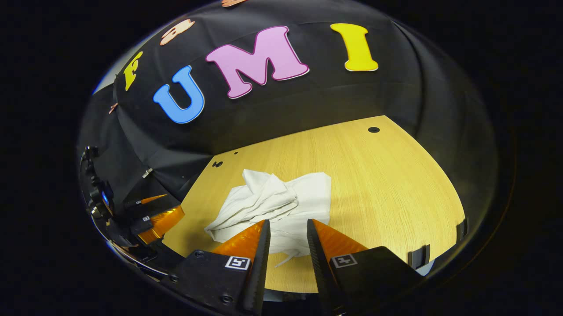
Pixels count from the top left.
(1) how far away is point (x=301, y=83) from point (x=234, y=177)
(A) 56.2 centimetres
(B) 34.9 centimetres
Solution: A
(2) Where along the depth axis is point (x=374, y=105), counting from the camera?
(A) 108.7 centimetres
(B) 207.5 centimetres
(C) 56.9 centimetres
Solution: C
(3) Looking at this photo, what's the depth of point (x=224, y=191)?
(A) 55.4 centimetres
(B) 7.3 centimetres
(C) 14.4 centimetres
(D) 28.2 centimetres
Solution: A
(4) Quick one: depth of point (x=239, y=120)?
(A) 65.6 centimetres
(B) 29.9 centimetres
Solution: A
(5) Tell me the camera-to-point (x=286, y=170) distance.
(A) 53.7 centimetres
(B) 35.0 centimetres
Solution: A
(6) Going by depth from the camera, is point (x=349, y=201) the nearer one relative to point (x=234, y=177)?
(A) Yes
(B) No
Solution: A
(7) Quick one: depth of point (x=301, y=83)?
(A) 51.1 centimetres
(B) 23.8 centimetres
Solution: A
